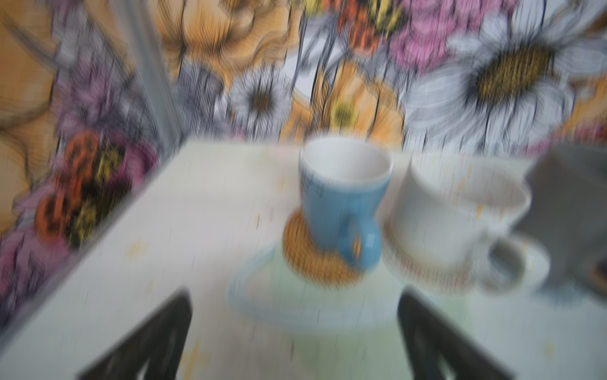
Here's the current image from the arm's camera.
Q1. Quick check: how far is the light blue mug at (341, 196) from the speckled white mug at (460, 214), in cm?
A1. Approximately 9.2 centimetres

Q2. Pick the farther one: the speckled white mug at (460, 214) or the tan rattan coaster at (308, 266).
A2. The tan rattan coaster

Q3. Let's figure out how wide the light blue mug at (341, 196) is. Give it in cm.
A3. Approximately 6.6 centimetres

